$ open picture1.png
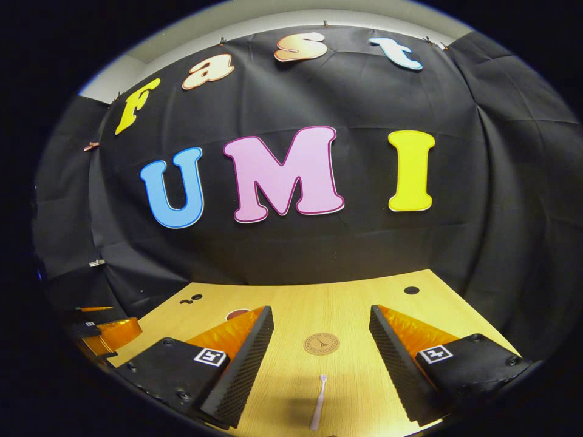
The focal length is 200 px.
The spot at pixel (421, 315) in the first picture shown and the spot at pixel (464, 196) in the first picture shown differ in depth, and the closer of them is the spot at pixel (421, 315) in the first picture shown.
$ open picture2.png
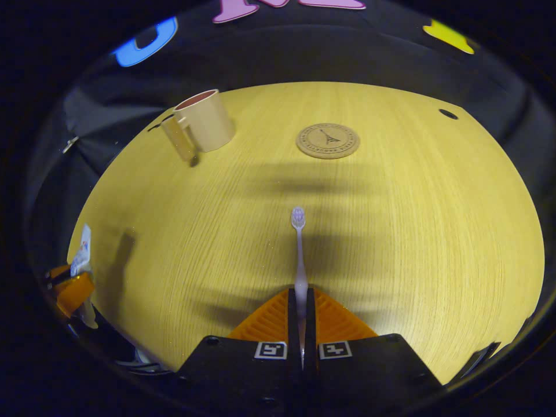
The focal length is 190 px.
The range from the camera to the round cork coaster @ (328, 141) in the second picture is 24.5 cm.
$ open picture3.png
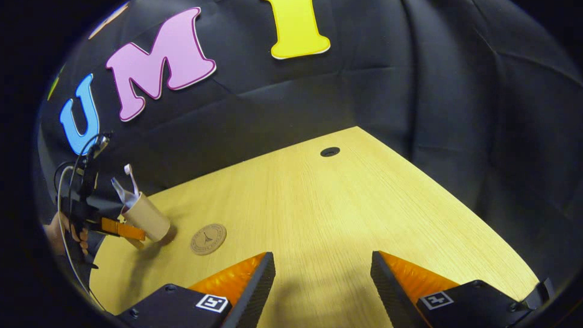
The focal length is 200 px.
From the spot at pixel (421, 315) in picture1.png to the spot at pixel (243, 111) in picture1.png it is 87.7 cm.
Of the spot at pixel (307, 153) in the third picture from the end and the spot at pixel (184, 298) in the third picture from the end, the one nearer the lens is the spot at pixel (307, 153) in the third picture from the end.
